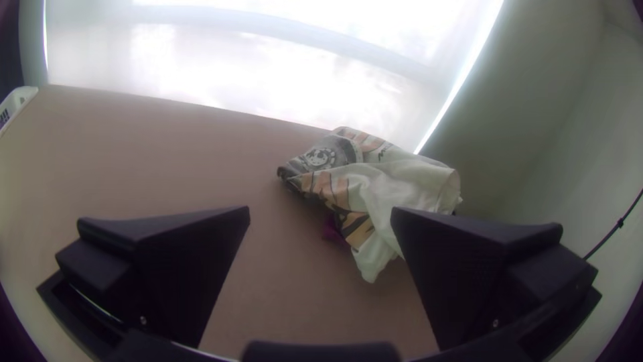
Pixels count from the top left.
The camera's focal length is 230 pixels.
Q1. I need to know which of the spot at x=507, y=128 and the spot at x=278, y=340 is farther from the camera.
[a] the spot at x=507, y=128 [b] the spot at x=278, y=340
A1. [a] the spot at x=507, y=128

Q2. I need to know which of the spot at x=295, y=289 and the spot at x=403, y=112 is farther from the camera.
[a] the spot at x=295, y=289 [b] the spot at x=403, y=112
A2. [b] the spot at x=403, y=112

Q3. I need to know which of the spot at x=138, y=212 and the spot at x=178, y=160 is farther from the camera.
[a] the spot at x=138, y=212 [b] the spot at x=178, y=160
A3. [b] the spot at x=178, y=160

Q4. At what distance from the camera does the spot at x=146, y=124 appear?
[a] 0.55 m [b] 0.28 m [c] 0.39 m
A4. [c] 0.39 m

